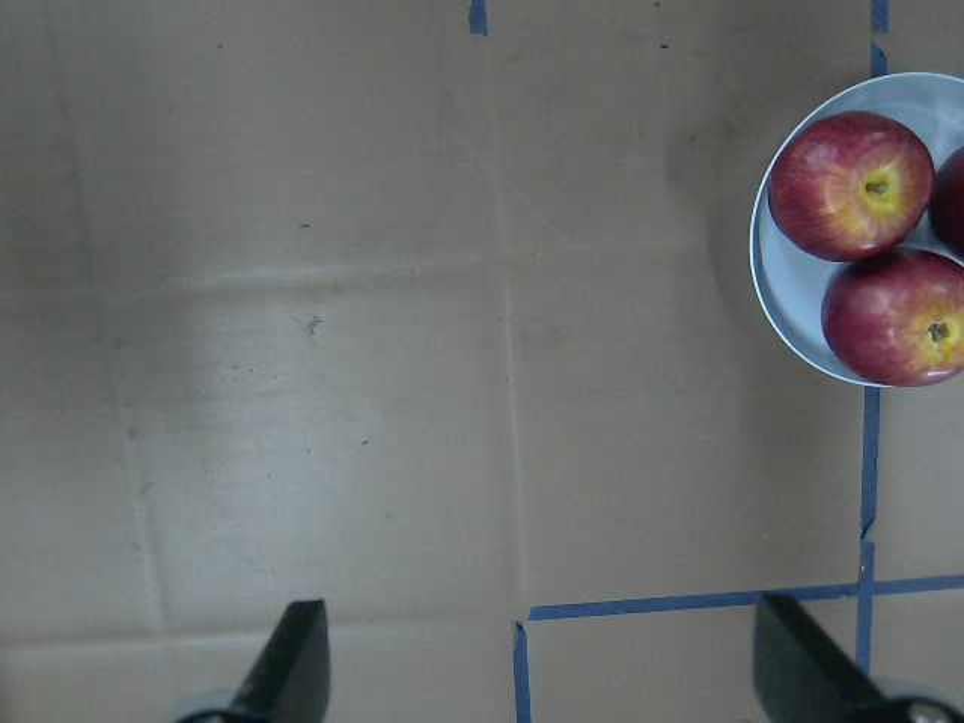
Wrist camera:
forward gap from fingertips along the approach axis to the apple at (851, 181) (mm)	210
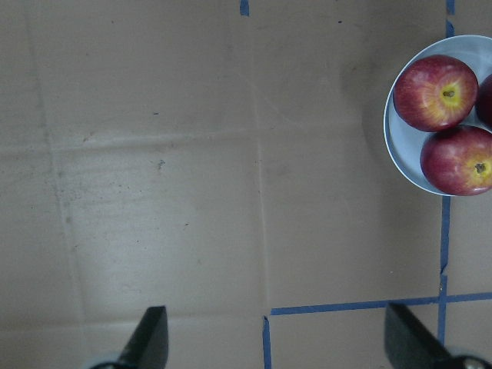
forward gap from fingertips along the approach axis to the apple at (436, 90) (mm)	208
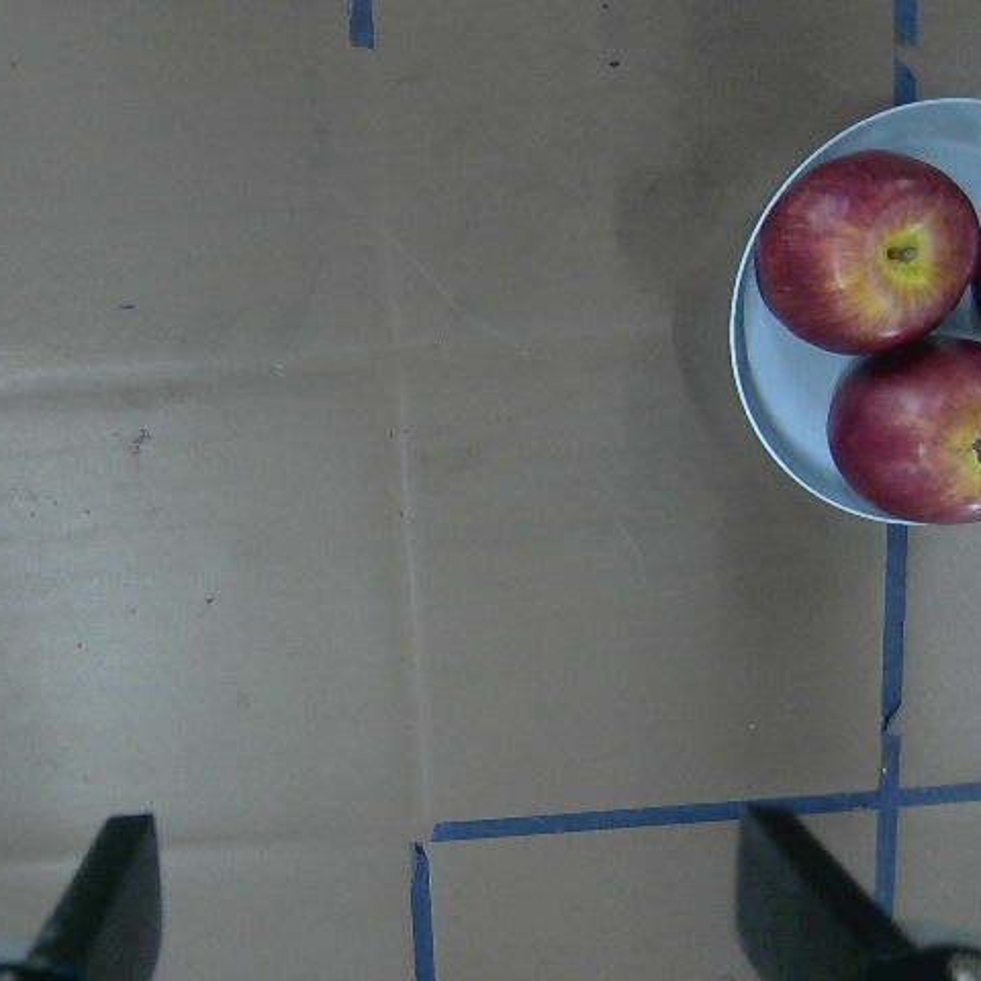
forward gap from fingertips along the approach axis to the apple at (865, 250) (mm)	211
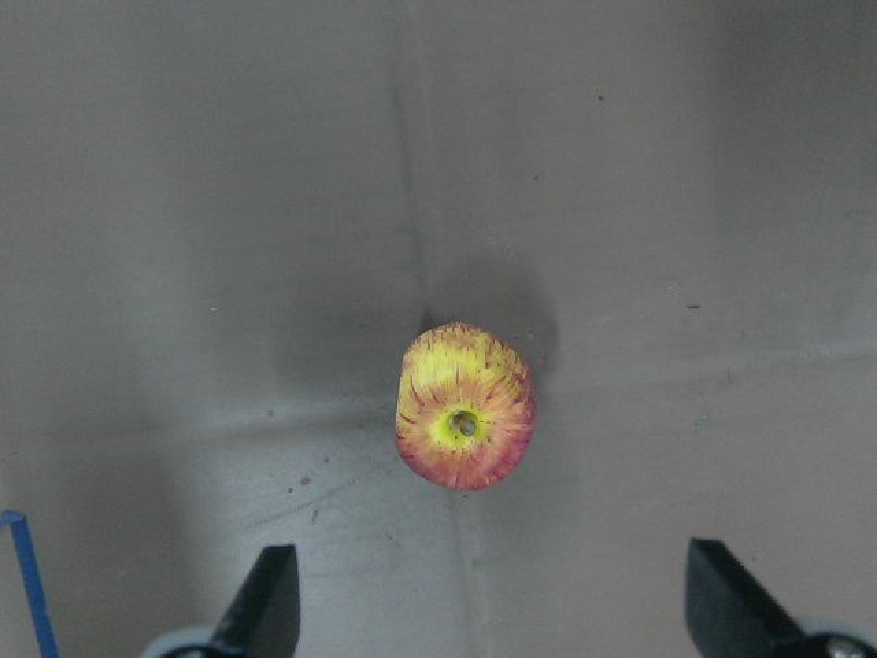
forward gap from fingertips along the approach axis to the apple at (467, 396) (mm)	108
